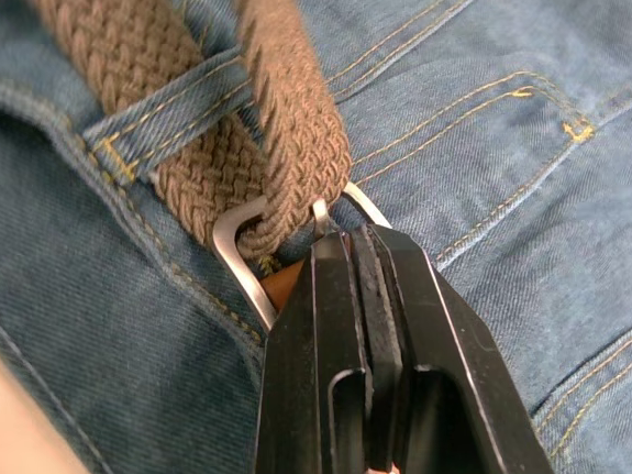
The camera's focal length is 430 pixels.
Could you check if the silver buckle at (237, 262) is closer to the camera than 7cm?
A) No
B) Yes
A)
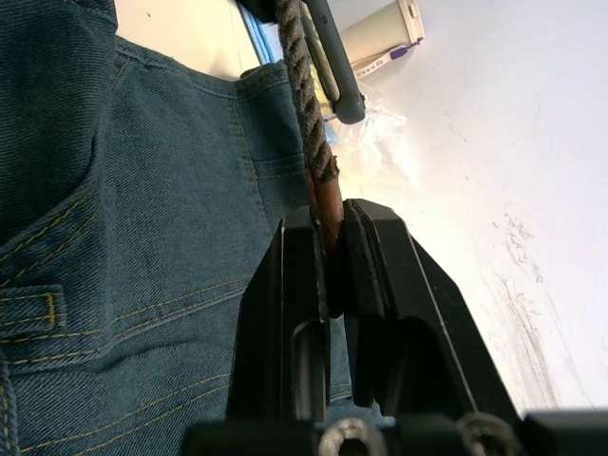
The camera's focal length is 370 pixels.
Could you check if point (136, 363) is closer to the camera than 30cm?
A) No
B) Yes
B)
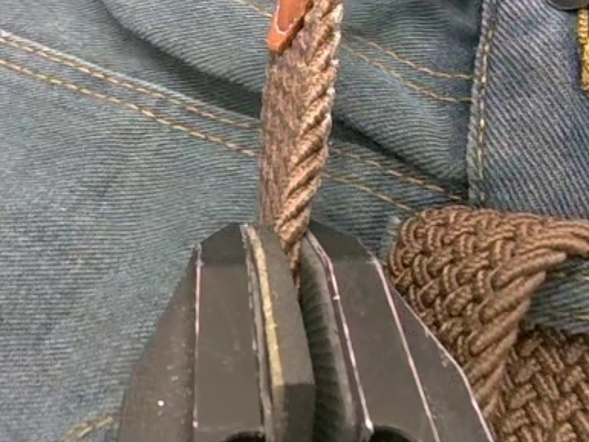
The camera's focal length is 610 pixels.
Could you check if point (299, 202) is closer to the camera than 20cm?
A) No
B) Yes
B)
